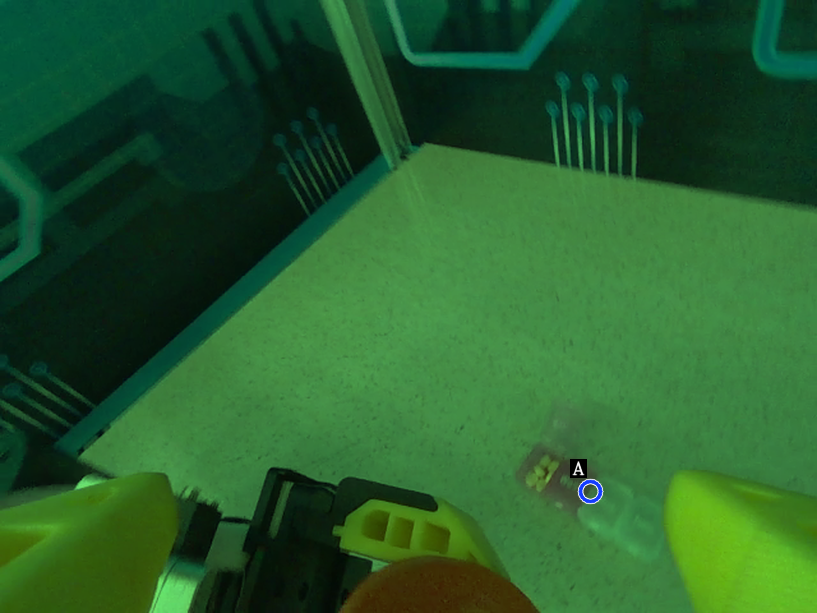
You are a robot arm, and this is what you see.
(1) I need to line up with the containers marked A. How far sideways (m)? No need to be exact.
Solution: Right: 0.14 metres
